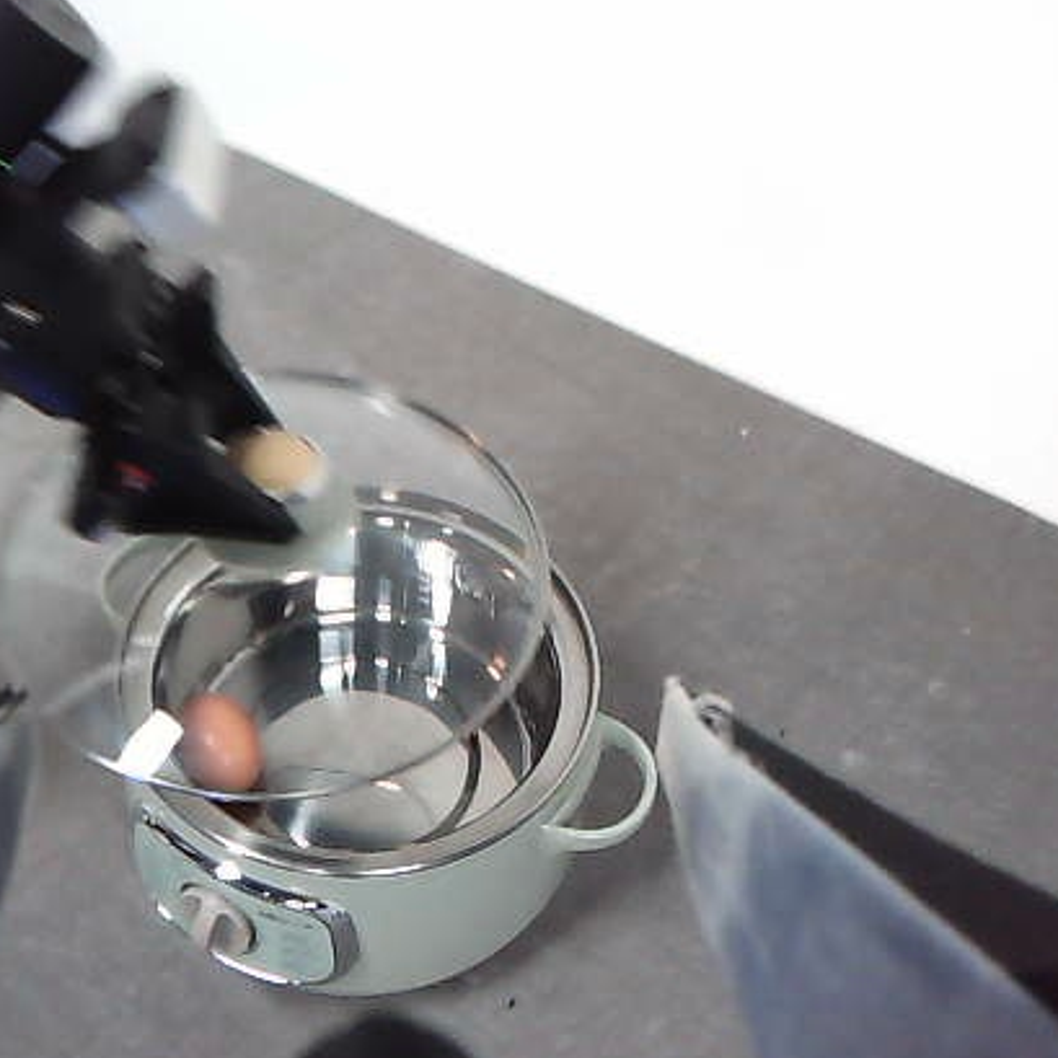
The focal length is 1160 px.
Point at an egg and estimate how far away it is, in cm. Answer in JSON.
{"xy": [221, 748], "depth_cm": 58.1}
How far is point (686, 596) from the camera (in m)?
0.77
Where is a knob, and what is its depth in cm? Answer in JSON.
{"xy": [221, 924], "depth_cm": 51.3}
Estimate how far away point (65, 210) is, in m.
0.40
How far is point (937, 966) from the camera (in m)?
0.08
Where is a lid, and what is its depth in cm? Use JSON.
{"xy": [306, 666], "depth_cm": 66.4}
